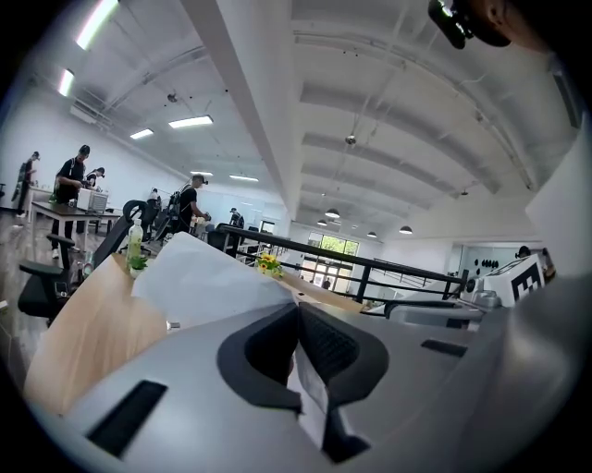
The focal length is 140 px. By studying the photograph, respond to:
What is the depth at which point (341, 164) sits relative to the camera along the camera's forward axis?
3.999 metres

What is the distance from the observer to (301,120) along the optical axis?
2.650 metres

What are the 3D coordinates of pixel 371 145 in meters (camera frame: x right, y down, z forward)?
(1.891, -2.331, 2.935)

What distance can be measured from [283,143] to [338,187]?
3611 mm

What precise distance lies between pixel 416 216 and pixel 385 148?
413.9 cm

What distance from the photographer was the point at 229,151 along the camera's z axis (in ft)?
13.013

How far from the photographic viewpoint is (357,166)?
3.878m

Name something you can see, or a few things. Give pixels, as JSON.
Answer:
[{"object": "white sheet", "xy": [207, 282]}]

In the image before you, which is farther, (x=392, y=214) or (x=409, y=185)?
(x=392, y=214)

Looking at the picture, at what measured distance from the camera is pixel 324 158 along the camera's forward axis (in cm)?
392.7

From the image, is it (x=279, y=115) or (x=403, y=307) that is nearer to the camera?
(x=403, y=307)

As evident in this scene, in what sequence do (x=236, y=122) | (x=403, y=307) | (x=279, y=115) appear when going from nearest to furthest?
(x=403, y=307) < (x=279, y=115) < (x=236, y=122)

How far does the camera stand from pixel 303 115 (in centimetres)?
249.4

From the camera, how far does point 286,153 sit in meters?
2.503

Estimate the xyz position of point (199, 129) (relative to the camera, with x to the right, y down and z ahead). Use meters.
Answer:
(-2.750, -3.026, 2.875)

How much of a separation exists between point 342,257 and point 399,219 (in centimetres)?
652.5

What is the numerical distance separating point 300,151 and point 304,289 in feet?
12.923

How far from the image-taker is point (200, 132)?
2.999 m
